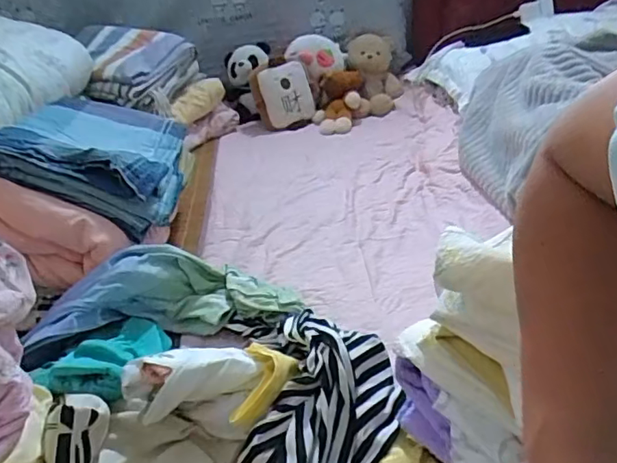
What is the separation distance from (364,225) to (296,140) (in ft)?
1.767

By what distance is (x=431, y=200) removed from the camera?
1150 millimetres

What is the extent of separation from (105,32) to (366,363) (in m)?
1.227

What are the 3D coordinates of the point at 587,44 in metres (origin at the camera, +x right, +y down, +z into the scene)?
(0.743, -0.496, 1.448)

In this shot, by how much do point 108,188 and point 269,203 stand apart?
1.362 ft

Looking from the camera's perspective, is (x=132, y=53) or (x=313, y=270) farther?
(x=132, y=53)

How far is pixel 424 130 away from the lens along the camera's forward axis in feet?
4.856

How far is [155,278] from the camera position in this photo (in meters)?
0.771

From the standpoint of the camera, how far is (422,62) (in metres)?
1.738

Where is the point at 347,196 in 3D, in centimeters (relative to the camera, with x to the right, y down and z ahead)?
(8.3, -7.4, 116.4)

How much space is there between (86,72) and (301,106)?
583 mm

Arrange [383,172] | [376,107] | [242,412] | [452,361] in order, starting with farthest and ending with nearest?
[376,107] → [383,172] → [242,412] → [452,361]

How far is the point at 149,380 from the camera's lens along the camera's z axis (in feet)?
1.860

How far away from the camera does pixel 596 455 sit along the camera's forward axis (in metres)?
0.297

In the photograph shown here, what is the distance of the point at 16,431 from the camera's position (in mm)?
476

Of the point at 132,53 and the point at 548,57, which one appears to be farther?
the point at 132,53

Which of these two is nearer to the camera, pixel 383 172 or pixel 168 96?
pixel 383 172

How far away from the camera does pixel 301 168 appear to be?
1.335 m

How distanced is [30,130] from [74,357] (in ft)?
1.456

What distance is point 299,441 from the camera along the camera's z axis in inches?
21.24

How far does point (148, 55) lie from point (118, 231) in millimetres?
750

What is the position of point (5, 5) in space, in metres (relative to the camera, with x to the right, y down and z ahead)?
(-0.822, -0.613, 1.498)

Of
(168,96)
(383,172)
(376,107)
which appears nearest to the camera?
(383,172)
